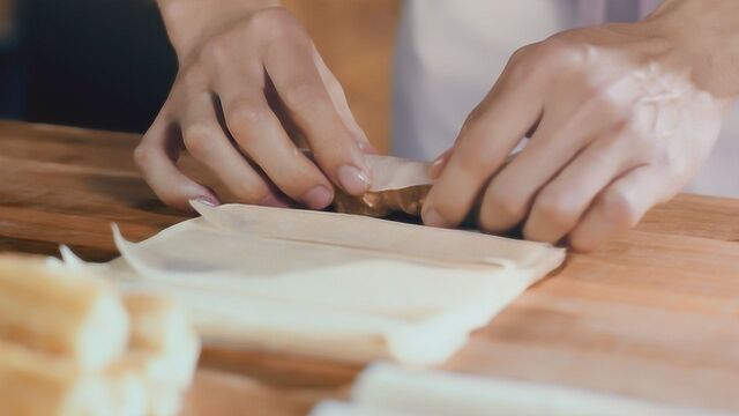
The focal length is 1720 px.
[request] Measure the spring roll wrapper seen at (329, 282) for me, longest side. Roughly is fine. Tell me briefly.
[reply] The longest side of the spring roll wrapper seen at (329, 282) is approximately 24 cm.
